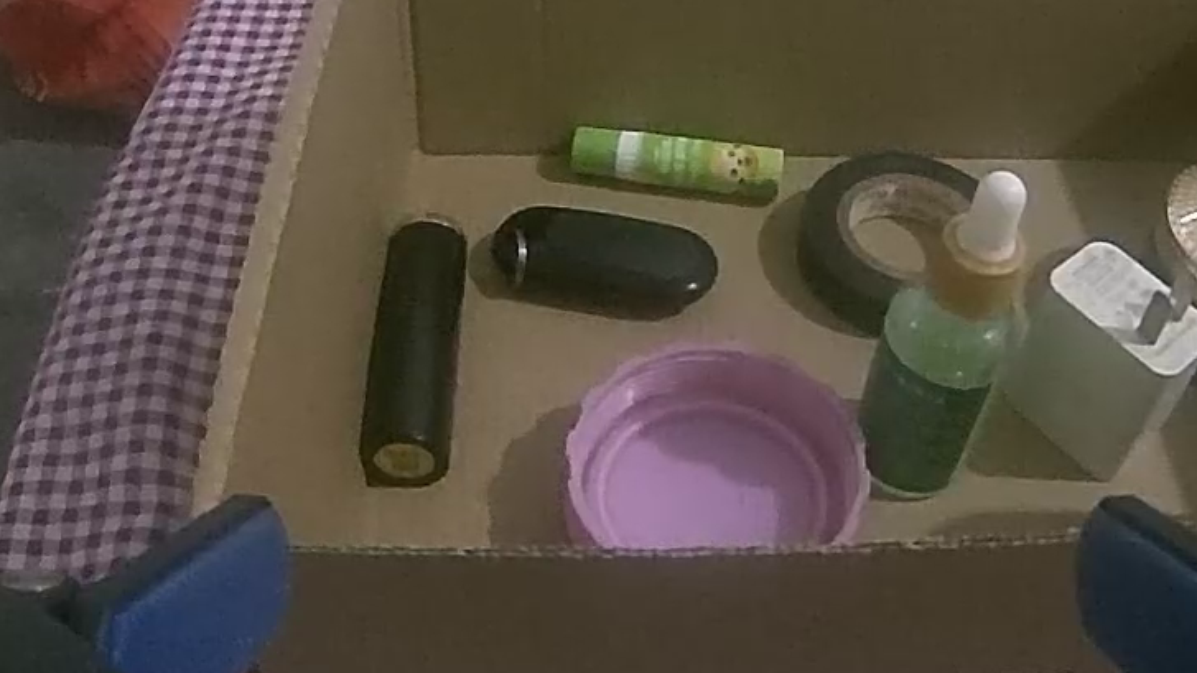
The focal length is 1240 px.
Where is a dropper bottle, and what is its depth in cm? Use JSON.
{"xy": [950, 328], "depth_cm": 30.6}
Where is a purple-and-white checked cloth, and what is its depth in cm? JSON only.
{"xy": [99, 476], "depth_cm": 31.1}
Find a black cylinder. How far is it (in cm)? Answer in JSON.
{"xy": [420, 290], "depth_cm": 37.2}
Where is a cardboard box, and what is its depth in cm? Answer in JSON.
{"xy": [1097, 30], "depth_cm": 40.1}
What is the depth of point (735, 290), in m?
0.399
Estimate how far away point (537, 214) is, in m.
0.394
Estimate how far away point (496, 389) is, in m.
0.371
